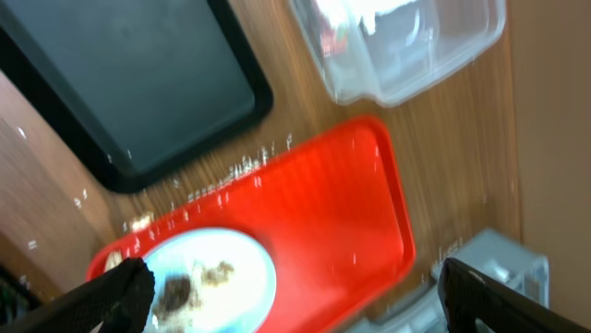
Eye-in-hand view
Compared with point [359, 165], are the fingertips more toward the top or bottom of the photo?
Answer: Bottom
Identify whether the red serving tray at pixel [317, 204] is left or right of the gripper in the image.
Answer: Right
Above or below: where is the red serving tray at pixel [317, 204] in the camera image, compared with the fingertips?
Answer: Above
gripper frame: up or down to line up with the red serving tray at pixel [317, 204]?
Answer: Down
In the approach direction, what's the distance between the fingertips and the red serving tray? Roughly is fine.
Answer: 28 cm
